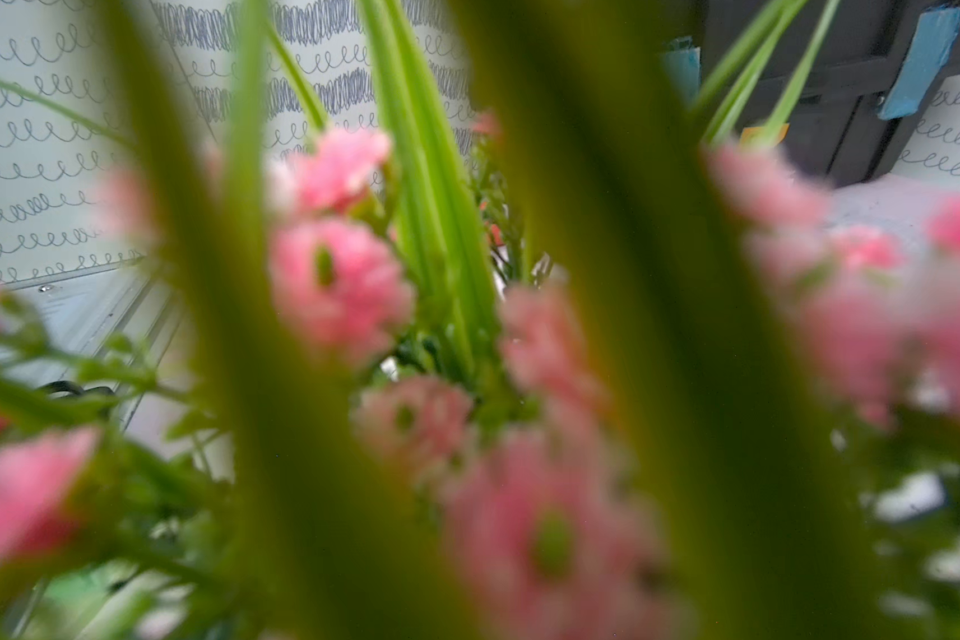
1. Lateral offset, tool tip to the black toolbox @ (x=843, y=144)?
a) right by 0.30 m b) left by 0.30 m
a
2. Suppose you drive the end effector forward by 0.4 m. Would you still come up short of the black toolbox?
a) No b) Yes
a
